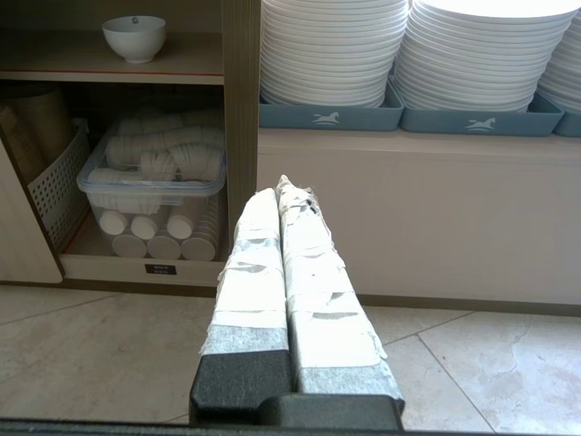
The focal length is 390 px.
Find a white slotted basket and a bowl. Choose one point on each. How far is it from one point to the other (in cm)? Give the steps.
White slotted basket: pixel (60, 200), depth ≈ 93.9 cm
Bowl: pixel (138, 47), depth ≈ 70.6 cm
Offset in the image plane ≈ 36.8 cm
Depth offset = 93.9 − 70.6 = 23.3 cm
Distance = √(offset in the image plane² + depth offset²) = √(36.8² + 23.3²) = 43.6 cm
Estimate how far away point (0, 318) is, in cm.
90.0
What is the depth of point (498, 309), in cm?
90.1
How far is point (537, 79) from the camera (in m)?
0.67
